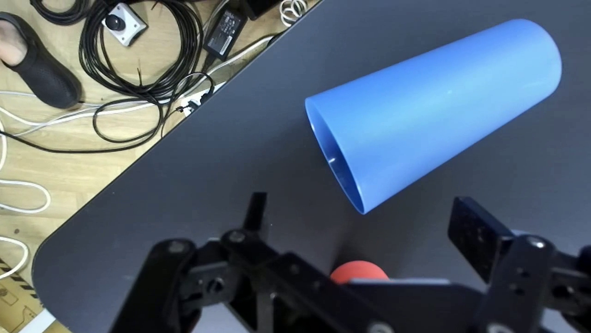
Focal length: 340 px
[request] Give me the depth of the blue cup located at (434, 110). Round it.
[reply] Roughly 21 cm.
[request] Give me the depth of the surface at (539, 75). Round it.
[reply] Roughly 21 cm.
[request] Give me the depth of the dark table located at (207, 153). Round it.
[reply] Roughly 28 cm.
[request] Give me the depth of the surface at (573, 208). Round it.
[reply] Roughly 30 cm.
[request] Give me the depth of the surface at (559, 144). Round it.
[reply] Roughly 29 cm.
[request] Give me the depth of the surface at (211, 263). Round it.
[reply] Roughly 11 cm.
